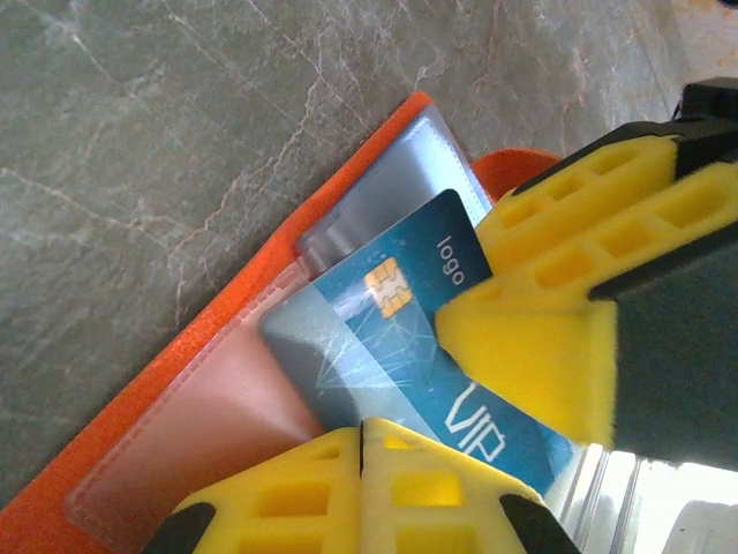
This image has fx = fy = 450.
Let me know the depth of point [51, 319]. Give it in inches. Looks like 2.7 inches.
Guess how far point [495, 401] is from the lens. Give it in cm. Depth: 11.1 centimeters.
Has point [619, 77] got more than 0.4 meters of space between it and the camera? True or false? false
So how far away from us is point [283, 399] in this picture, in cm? About 8.8 centimeters from the camera.
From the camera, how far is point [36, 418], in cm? Looks like 6.6 centimeters.
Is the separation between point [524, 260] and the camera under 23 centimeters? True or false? true
